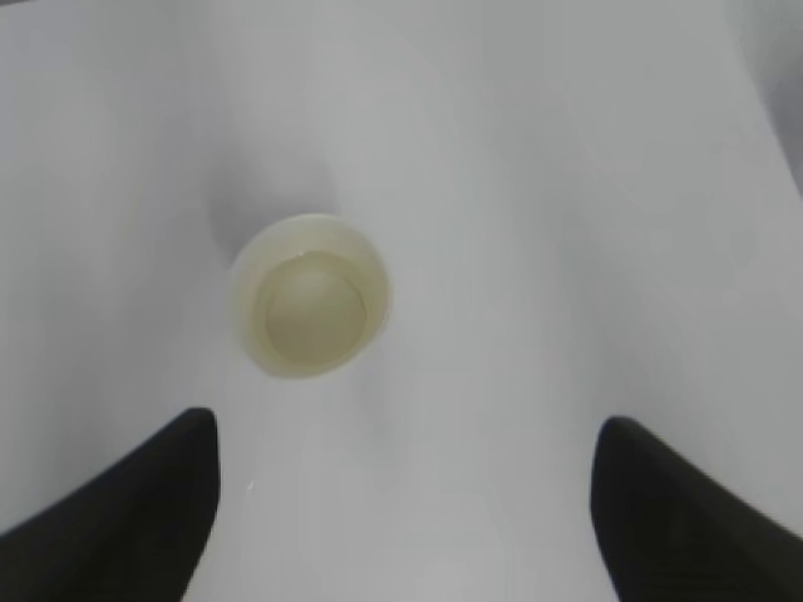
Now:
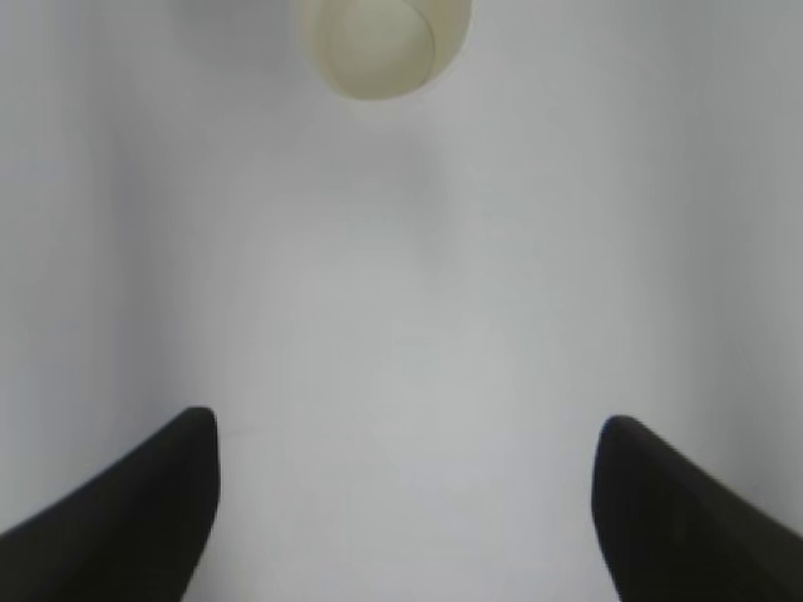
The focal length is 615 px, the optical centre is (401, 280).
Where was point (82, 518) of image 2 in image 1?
on the gripper
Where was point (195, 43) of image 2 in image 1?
[140, 312]
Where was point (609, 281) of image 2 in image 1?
[565, 506]
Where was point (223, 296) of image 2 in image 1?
hidden
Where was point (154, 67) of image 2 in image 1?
[99, 337]
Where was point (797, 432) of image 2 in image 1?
out of view
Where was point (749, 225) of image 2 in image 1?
[688, 434]
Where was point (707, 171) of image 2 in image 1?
[636, 386]
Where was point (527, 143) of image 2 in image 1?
[464, 374]
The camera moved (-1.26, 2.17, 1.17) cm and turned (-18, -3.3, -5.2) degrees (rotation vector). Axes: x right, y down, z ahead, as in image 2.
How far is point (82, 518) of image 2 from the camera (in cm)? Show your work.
Same point in image 1: it moves with the camera, so can't triangulate
Depth by eye ~ 7.8 cm
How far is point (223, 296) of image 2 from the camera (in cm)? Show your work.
Same point in image 1: hidden, so can't triangulate
Depth by eye ~ 34.0 cm
